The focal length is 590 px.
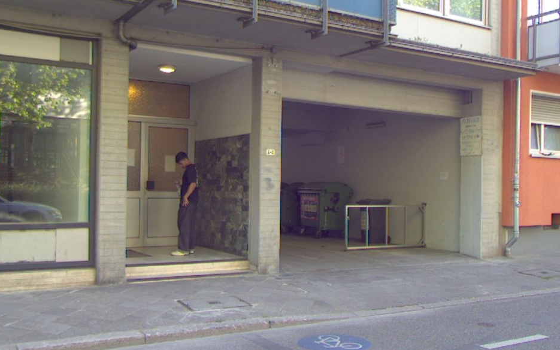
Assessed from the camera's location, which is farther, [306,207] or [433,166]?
[306,207]

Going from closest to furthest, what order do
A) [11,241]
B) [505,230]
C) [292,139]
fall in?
[11,241] < [505,230] < [292,139]

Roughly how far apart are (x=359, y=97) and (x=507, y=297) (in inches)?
177

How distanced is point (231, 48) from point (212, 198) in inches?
106

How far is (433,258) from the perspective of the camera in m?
11.3

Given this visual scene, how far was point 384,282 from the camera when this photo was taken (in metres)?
9.02

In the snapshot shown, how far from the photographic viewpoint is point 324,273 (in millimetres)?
9397

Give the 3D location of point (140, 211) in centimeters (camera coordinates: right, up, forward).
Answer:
(-262, -65, 1095)

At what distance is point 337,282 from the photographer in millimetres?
8845

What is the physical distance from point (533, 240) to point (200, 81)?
805 centimetres

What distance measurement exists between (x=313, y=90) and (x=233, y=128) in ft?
5.50

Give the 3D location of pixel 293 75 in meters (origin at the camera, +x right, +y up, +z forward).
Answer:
(0.22, 1.70, 10.46)

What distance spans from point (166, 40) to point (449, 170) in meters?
7.24

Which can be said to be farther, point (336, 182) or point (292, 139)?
point (292, 139)

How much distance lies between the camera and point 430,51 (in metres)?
10.2

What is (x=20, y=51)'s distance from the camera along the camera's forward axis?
25.0 feet

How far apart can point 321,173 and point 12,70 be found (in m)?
10.0

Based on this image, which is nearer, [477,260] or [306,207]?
[477,260]

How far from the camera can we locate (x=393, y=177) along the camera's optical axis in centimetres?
1455

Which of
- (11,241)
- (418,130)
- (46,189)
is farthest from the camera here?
(418,130)

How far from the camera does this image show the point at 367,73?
37.3 feet

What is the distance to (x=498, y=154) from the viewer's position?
1258 centimetres

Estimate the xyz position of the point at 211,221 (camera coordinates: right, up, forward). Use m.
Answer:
(-1.24, -0.82, 10.65)
